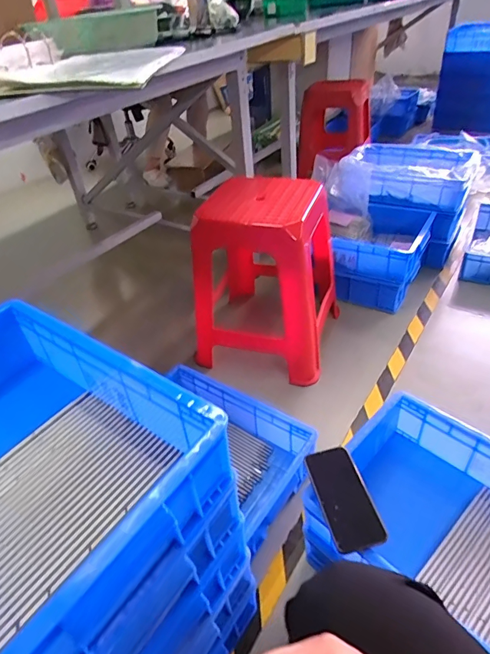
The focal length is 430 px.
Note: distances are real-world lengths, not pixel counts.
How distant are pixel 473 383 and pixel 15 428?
103.0cm

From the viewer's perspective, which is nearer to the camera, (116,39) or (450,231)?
(116,39)

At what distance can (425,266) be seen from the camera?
4.911 ft

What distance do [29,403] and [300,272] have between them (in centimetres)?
62.5

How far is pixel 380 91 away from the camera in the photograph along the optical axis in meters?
2.298

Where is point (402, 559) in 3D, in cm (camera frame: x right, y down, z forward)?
(26.0, 38.4, 70.4)

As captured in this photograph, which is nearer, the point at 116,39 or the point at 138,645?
the point at 138,645

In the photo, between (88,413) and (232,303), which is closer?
(88,413)

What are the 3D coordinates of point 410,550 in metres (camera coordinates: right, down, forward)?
(0.275, 0.372, 0.709)

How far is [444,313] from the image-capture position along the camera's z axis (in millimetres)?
1257

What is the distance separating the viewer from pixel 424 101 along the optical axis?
2442 millimetres

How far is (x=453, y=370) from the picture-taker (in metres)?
1.111

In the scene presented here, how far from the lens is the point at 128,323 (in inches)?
86.48

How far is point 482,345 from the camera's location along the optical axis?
1.166 metres

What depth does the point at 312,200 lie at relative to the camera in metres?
1.006

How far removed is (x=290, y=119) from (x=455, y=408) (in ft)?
3.362

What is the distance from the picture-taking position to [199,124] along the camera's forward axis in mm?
2233

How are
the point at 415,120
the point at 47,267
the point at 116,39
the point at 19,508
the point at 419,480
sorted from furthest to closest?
the point at 415,120 → the point at 47,267 → the point at 116,39 → the point at 419,480 → the point at 19,508

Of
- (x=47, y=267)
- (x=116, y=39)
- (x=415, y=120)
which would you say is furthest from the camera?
(x=415, y=120)

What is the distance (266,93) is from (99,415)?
2476 mm

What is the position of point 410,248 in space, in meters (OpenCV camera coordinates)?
(0.495, -0.233, 1.272)

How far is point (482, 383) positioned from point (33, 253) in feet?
6.189

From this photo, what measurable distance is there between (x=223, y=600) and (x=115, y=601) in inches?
10.03
